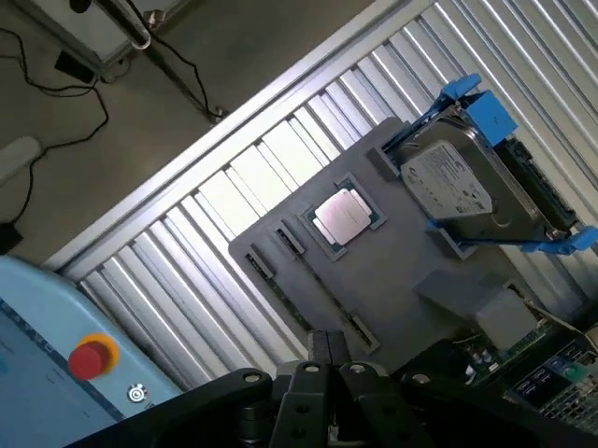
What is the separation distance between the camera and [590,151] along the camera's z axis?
36.4cm

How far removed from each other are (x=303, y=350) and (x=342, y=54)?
298 millimetres

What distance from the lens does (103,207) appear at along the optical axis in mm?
1217

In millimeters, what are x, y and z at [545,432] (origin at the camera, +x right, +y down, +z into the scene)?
(52, 43, 76)

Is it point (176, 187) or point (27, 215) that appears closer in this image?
point (176, 187)

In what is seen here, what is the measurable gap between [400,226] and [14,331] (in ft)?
1.184

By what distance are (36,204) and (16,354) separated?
1119 millimetres

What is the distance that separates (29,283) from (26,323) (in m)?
0.036

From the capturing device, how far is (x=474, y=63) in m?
0.363

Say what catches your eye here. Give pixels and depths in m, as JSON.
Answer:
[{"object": "grey holder", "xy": [402, 271], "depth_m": 0.353}, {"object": "processor chip", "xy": [346, 217], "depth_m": 0.339}, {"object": "ram", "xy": [291, 302], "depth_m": 0.352}, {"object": "hard drive", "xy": [462, 183], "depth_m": 0.250}]

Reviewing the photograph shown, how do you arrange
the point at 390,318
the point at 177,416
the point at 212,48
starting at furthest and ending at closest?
the point at 212,48 > the point at 390,318 > the point at 177,416

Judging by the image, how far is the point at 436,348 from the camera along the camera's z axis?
320 millimetres

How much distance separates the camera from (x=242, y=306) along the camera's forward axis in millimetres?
363

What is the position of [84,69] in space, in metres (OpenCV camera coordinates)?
(-0.714, -0.531, 1.215)

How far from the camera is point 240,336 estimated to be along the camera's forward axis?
36.3cm

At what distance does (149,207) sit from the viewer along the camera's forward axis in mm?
366

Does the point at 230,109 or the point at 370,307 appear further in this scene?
the point at 230,109

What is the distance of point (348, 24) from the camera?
1.178 ft
